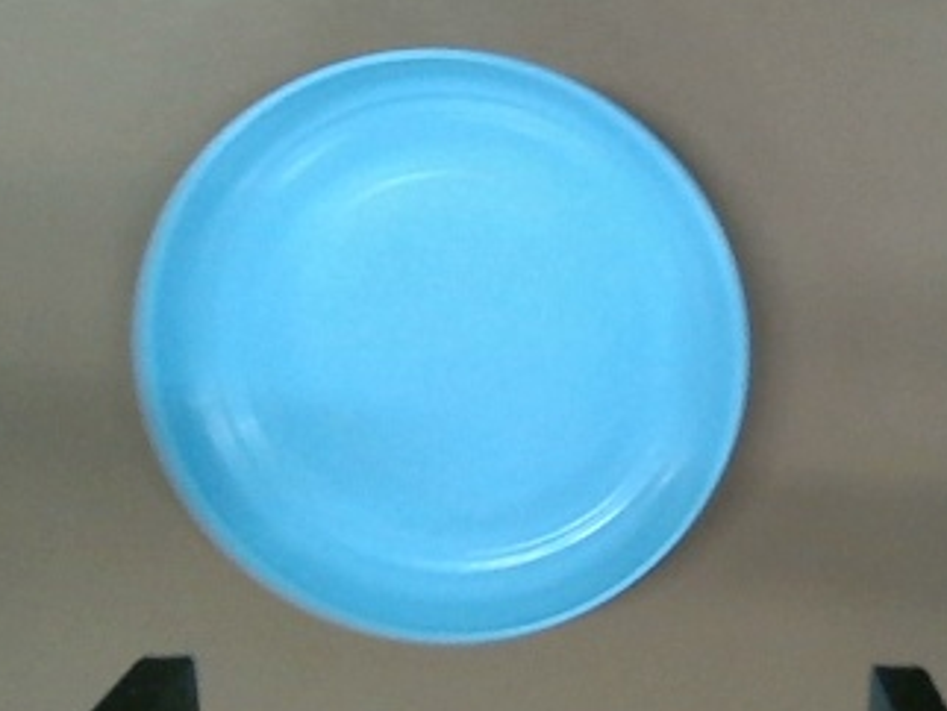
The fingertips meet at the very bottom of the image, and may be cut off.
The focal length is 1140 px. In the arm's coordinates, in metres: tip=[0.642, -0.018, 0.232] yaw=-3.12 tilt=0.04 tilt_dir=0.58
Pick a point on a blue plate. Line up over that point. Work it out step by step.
Blue plate: pixel (445, 324)
Spot straight below the gripper: (605, 362)
Error right in the image ≈ -0.055 m
Error up in the image ≈ 0.013 m
Image right, in the arm's axes = (cos(yaw), sin(yaw)) = (cos(-3.12), sin(-3.12)) = (-1.000, -0.022)
Image up, in the arm's axes = (-sin(yaw), cos(yaw)) = (0.022, -1.000)
Move = error right · image right + error up · image up = -0.055 · (-1.000, -0.022) + 0.013 · (0.022, -1.000) = (0.055, -0.012) m
Target = tip + move = (0.642, -0.018) + (0.055, -0.012) = (0.697, -0.030) m
Distance to move = √(0.055² + (-0.012)²) = 0.056 m
Lined up before the move (within 0.02 m)? 0.056 ≥ 0.02, so no
